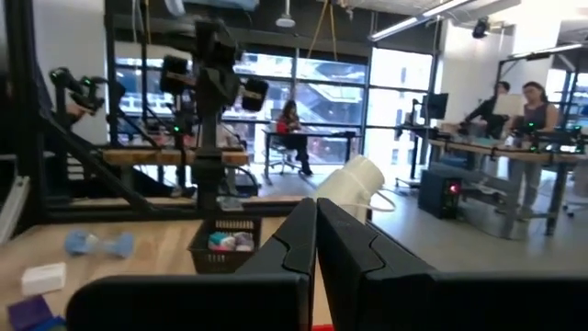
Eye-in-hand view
> Depth reading at the spot at column 186, row 14?
(1) 4.02 m (2) 12.37 m (3) 7.05 m
1
> Quick one: how much further out is the spot at column 283, row 65 than the spot at column 553, row 263?
(1) 4.20 m (2) 2.15 m
2
> Tell me the distance from the viewpoint to the spot at column 333, row 90.
(1) 3.30 m (2) 4.68 m
2
> Tell me how far into the scene the spot at column 380, row 148 sits, measured from the camera.
(1) 2.53 m (2) 4.97 m (3) 1.29 m
2
> What's the range from the camera to the spot at column 376, row 76?
(1) 17.83 m (2) 7.43 m (3) 4.80 m (4) 11.51 m
3
> What distance is the spot at column 341, row 264 from the camera at?
(1) 0.14 m (2) 0.07 m
2
> I want to know how far the spot at column 553, row 263 is from the spot at column 376, row 76.
(1) 0.72 m (2) 1.56 m (3) 3.37 m
3
